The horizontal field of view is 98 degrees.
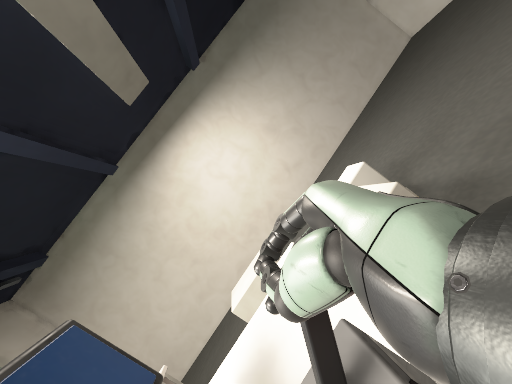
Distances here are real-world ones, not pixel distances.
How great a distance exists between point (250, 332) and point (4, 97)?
8.809ft

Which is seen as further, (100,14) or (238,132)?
(238,132)

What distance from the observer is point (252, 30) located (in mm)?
4353

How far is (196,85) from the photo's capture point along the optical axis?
13.746 ft

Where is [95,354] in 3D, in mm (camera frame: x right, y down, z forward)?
(-442, 447, 610)

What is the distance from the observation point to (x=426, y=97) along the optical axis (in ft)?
8.208

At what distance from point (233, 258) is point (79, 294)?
270.1 centimetres

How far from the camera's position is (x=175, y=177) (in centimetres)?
408.1

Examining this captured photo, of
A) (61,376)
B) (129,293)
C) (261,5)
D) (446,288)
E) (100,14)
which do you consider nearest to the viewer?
(446,288)

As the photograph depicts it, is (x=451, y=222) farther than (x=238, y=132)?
No

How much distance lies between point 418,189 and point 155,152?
3.951m

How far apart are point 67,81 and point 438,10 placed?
19.760 ft

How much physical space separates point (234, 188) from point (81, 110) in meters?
2.455

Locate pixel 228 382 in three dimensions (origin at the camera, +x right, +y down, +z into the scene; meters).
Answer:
(-0.094, 0.655, 0.761)

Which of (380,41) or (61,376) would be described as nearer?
(61,376)

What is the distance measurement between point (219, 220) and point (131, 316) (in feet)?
7.416

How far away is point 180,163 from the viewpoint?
4.101 m

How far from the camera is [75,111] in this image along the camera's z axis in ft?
8.376

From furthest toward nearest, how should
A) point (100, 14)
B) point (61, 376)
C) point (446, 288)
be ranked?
point (100, 14), point (61, 376), point (446, 288)

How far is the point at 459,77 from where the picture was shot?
2167mm

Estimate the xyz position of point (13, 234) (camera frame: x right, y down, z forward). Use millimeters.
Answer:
(-3156, 553, 2882)

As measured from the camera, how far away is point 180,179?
408.9cm

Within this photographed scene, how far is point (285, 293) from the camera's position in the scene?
0.104m
